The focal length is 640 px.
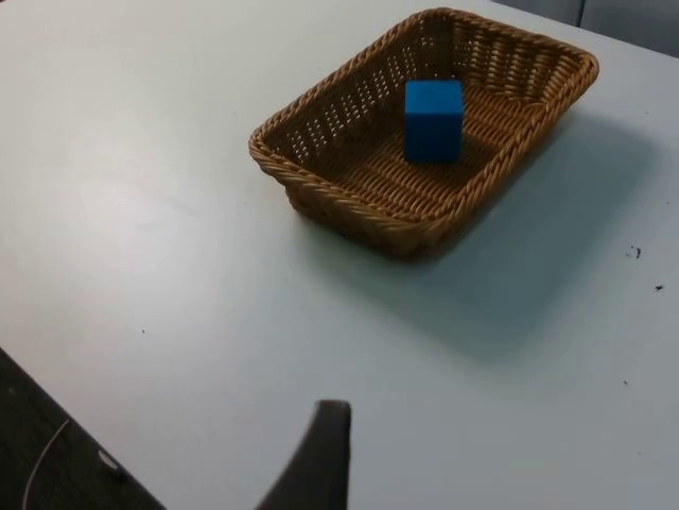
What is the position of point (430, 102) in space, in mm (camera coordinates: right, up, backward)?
(78, 146, -553)

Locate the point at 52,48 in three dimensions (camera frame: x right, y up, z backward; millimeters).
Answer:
(-341, 269, -778)

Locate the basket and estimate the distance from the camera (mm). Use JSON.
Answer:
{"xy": [350, 207], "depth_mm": 472}

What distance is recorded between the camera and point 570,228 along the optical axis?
1.750 ft

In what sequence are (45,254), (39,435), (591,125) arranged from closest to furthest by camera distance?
(45,254) → (591,125) → (39,435)

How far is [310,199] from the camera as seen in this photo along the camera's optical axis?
1.686 feet

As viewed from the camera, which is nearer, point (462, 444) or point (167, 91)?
point (462, 444)

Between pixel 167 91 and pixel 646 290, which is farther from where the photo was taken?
pixel 167 91

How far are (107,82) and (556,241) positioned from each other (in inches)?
20.01

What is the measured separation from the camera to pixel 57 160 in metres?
0.632

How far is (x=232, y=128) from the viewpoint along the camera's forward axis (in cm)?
65.2

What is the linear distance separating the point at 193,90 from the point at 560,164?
1.271 feet

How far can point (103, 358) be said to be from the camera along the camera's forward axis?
0.473m

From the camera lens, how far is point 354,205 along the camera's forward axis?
471 millimetres

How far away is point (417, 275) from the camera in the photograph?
50.8 cm

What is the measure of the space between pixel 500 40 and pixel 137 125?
14.58 inches

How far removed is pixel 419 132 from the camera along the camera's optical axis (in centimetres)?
55.8

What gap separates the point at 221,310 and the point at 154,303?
54 mm
